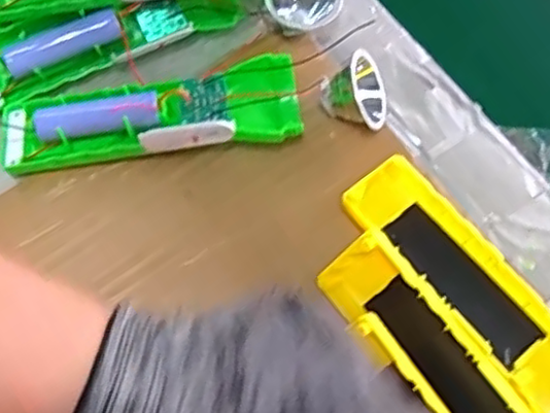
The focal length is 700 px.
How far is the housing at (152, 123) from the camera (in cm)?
38.0
